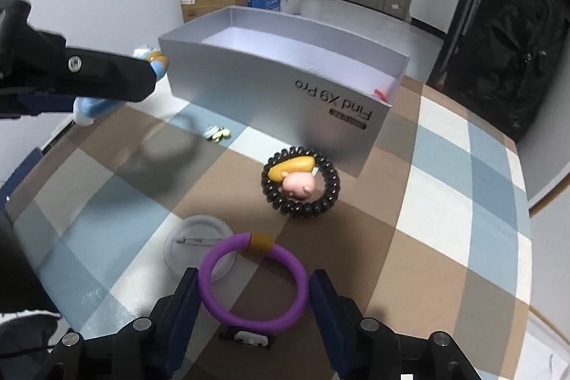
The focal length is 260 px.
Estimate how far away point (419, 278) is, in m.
0.125
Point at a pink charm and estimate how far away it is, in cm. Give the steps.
Pixel: (300, 182)
Edge pixels: (281, 186), (315, 186)
Size in pixels = 315 - 281 = 34 px
Real size ≈ 1.9 cm
Depth = focal length × real size / size in pixels = 260 × 1.9 / 34 = 14.5 cm
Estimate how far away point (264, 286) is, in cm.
12.8
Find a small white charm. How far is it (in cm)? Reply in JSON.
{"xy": [250, 339], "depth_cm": 9.4}
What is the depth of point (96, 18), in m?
0.590
